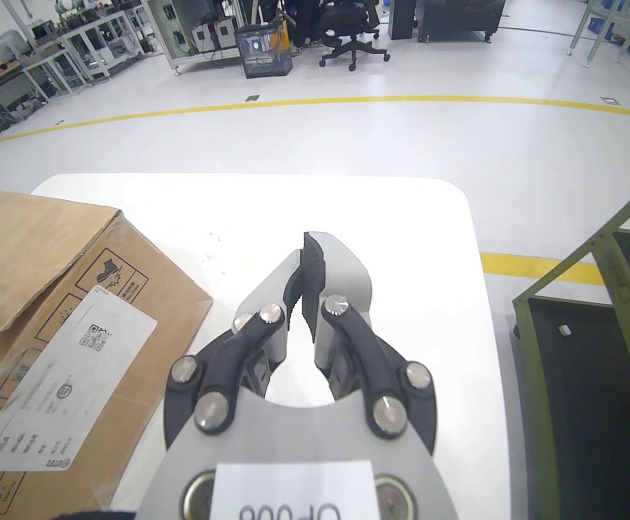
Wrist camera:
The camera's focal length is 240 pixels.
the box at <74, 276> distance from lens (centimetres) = 15.6
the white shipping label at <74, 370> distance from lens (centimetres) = 16.4
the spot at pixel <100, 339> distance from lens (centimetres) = 18.0
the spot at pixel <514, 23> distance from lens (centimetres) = 250.2
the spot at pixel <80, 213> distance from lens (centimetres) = 18.4
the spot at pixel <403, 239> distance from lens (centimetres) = 31.0
